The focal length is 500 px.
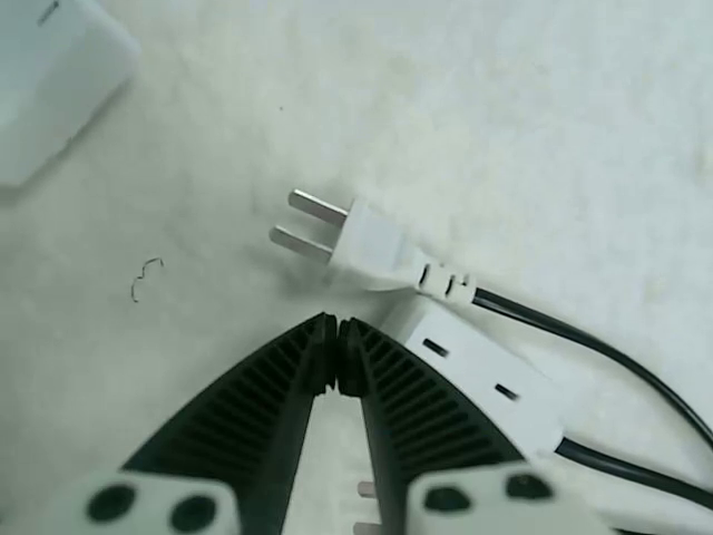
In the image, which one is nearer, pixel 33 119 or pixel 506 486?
pixel 506 486

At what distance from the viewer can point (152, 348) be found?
14.3 cm

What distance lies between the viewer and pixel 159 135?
5.45 inches

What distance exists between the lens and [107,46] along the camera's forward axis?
0.123 metres

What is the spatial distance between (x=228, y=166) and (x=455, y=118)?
2.55 inches

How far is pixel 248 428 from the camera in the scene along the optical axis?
93 millimetres

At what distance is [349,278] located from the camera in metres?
0.132

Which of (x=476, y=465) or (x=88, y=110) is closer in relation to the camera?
(x=476, y=465)

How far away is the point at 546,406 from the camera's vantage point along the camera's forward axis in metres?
0.135

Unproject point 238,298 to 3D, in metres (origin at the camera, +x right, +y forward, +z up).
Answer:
(-0.036, 0.143, -0.009)

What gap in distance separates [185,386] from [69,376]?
0.032 meters

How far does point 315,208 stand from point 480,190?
0.155 feet

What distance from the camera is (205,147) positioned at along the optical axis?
139 mm

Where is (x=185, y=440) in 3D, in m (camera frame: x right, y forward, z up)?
(-0.031, 0.088, -0.030)

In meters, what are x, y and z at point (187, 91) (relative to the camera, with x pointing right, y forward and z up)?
(-0.049, 0.138, 0.048)

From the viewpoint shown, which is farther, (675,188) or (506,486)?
(675,188)

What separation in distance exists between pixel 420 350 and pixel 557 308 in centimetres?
4.7

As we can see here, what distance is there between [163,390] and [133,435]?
16 millimetres

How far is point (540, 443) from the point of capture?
0.135 metres

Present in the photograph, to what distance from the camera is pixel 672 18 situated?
0.142 metres

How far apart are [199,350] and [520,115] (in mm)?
113
